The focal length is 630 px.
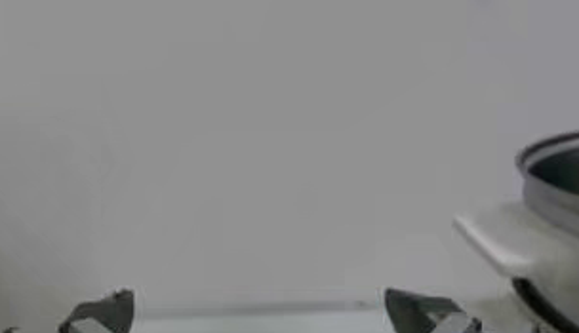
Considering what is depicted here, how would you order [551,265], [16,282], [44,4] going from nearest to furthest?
[551,265] < [44,4] < [16,282]

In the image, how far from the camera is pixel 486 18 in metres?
0.65

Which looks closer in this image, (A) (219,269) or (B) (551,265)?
(B) (551,265)

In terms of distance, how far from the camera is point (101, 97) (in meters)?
0.66

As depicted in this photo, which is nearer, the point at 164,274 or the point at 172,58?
the point at 172,58

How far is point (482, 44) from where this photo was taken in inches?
25.80

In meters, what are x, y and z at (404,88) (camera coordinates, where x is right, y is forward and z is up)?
(0.117, 0.663, 0.081)

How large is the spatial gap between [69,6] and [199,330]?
0.37 metres

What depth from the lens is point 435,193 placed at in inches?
27.06

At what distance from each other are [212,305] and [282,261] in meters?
0.10

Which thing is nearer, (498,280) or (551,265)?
(551,265)

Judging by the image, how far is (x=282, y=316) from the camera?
68.9 cm

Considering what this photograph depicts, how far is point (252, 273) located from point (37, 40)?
34.4cm

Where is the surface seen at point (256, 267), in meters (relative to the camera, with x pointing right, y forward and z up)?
(-0.039, 0.700, -0.112)

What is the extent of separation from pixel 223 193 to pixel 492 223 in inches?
14.91

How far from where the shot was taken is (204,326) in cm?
67.6

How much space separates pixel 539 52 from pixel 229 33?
1.039ft

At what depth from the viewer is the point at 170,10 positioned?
25.16 inches

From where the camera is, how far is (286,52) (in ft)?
2.14

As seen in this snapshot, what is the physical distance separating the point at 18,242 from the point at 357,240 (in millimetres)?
382

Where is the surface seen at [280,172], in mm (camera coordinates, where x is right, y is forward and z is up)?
(-11, 678, -6)

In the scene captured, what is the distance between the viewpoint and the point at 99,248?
0.69 metres

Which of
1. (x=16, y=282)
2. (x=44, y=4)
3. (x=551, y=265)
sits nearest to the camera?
(x=551, y=265)
